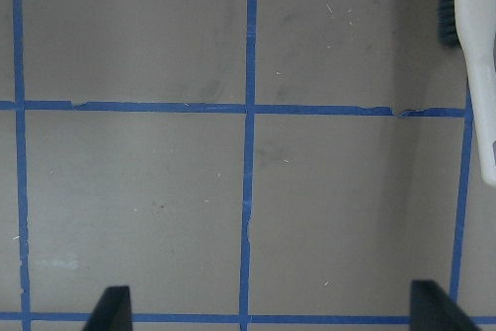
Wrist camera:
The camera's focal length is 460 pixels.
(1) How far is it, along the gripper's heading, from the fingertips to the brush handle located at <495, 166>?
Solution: Roughly 25.2 cm
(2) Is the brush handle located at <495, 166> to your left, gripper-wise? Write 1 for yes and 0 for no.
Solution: 0
